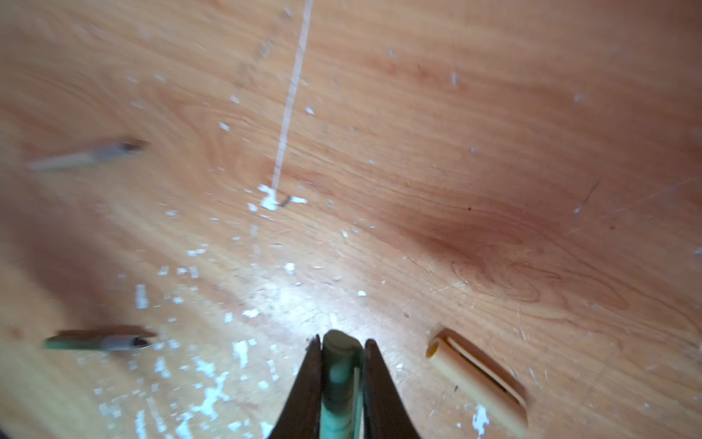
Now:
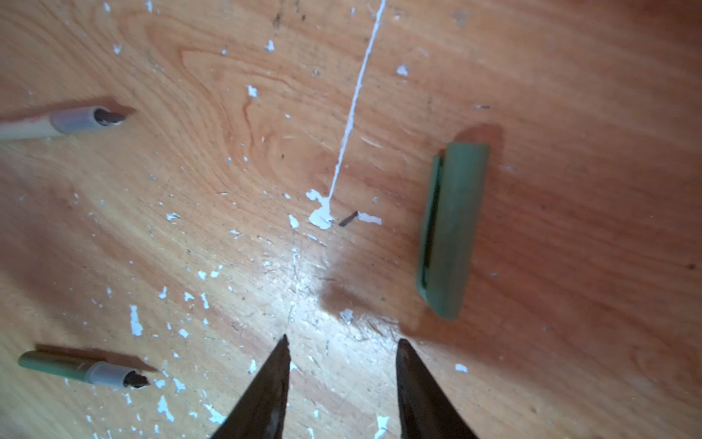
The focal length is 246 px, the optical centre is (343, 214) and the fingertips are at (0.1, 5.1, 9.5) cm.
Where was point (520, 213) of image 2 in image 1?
[381, 187]
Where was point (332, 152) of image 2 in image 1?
[273, 160]
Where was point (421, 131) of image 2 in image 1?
[322, 144]
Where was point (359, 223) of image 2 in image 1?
[293, 204]
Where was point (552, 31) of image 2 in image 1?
[382, 87]
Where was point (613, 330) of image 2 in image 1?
[439, 253]
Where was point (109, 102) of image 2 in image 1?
[129, 138]
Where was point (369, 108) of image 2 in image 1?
[293, 133]
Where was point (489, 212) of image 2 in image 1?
[364, 189]
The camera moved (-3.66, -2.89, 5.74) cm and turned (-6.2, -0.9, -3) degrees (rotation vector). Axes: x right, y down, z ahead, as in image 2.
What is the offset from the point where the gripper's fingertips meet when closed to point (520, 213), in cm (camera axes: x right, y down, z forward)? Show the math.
In image 1: (381, 187)
Lens distortion: small
With the camera's turn undone = (381, 187) rotated by (6.2, 0.9, 3) degrees = (388, 162)
Shift in x = 388 - 520 = -132 px
Pixels from centre = 388 - 343 = 45 px
Depth = (focal length * move right - pixels from centre * move ahead) / shift = (246 * (-3.66) - 45 * 5.74) / (-132) = (-900.36 - 258.3) / (-132) = -1158.66 / (-132) = 8.8 cm
Right of the camera = (x - centre x) * depth / focal length = (520 - 343) * 8.8 / 246 = 6.3 cm
Down from the camera = (y - centre y) * depth / focal length = (213 - 214) * 8.8 / 246 = 0.0 cm
From the fingertips = (right, down, depth) - fingertips = (6.3, 0.0, 8.8) - (0.1, 5.1, 9.5) = (6.2, -5.1, -0.7) cm
If I closed now, would that point be between the fingertips? no
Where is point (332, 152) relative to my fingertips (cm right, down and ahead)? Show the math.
In image 1: (273, 160)
Lens distortion: small
With the camera's turn undone = (273, 160) rotated by (6.2, 0.9, 3) degrees = (279, 128)
Shift in x = 279 - 332 = -53 px
Pixels from centre = 279 - 343 = -64 px
Depth = (focal length * move right - pixels from centre * move ahead) / shift = (246 * (-3.66) - (-64) * 5.74) / (-53) = (-900.36 - (-367.36)) / (-53) = -533 / (-53) = 10.1 cm
Right of the camera ≈ -0.5 cm
Down from the camera ≈ -2.4 cm
From the fingertips = (right, down, depth) - fingertips = (-0.5, -2.4, 10.1) - (0.1, 5.1, 9.5) = (-0.6, -7.5, 0.6) cm
If I closed now, would that point be between the fingertips? no
